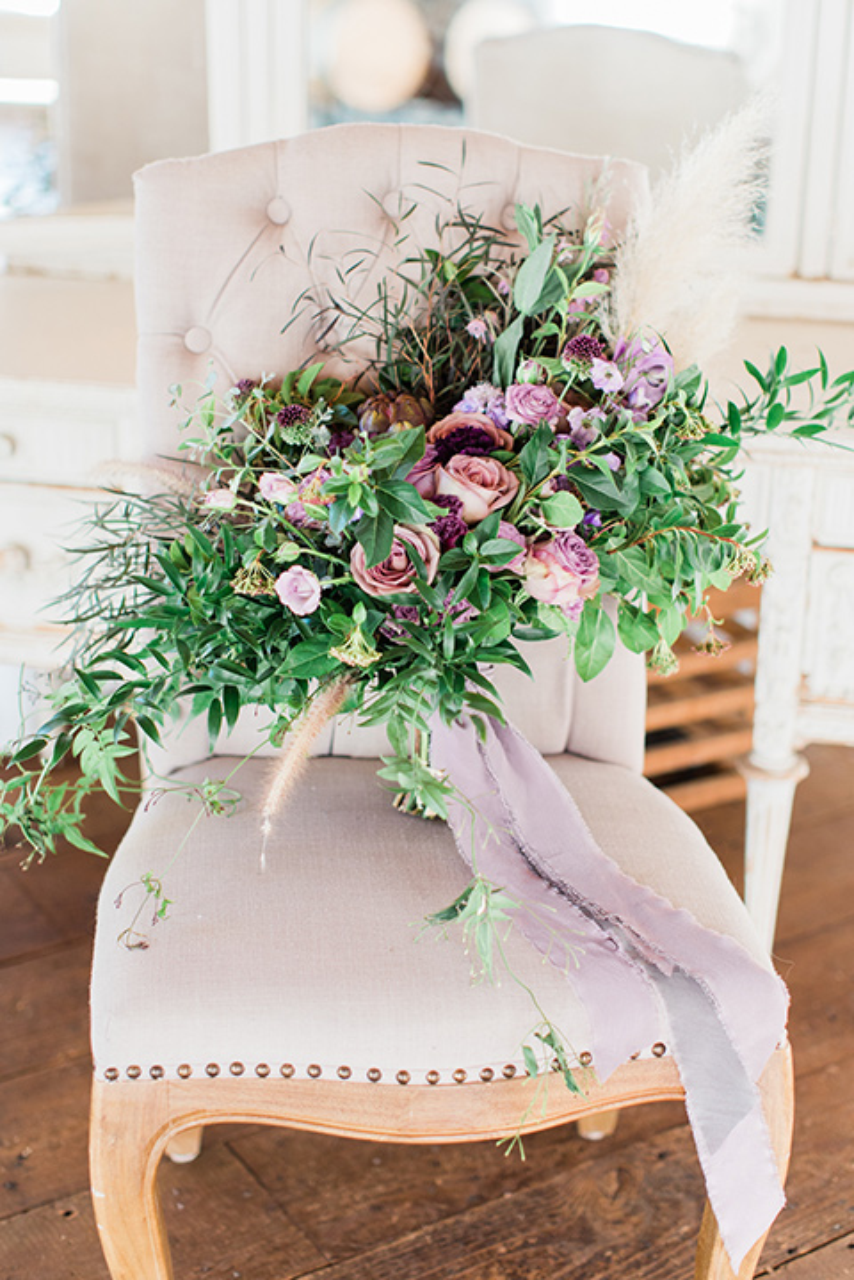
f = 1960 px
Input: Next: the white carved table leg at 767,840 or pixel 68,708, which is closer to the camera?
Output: Pixel 68,708.
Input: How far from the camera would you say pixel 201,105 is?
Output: Approximately 2.36 meters.
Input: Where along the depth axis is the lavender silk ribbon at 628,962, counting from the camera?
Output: Approximately 1.52 meters.
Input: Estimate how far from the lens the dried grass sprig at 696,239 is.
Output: Approximately 1.55 meters.
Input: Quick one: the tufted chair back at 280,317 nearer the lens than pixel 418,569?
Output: No.
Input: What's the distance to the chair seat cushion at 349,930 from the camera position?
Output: Approximately 1.53 meters.
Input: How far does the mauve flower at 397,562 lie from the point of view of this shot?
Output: Approximately 1.43 meters.
